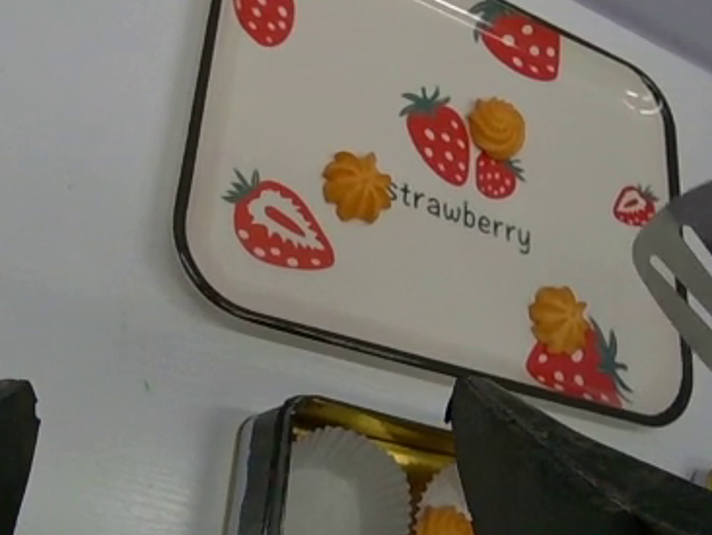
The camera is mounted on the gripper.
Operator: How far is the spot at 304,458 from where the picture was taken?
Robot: The spot at 304,458 sits about 35.1 cm away.
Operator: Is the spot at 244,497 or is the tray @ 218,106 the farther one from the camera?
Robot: The tray @ 218,106 is the more distant one.
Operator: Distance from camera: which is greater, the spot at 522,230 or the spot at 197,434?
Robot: The spot at 522,230 sits farther back.
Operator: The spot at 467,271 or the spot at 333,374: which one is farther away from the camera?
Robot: The spot at 467,271, by depth.
